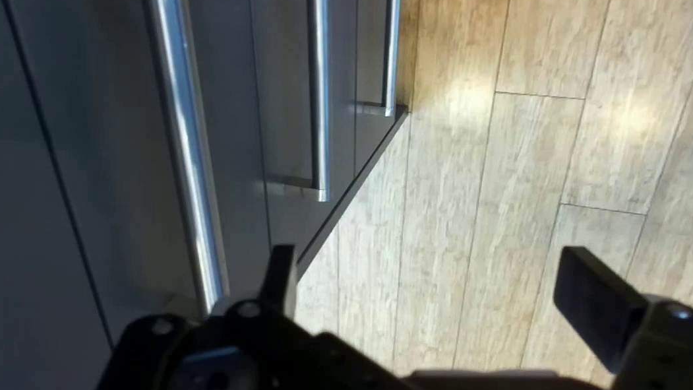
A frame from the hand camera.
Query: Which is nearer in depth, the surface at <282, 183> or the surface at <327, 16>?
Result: surface at <327, 16>
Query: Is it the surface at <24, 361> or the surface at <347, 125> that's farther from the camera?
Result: surface at <347, 125>
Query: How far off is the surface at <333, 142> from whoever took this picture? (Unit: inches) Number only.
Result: 18.8
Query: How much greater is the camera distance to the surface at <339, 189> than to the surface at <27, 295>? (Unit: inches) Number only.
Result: 13.9
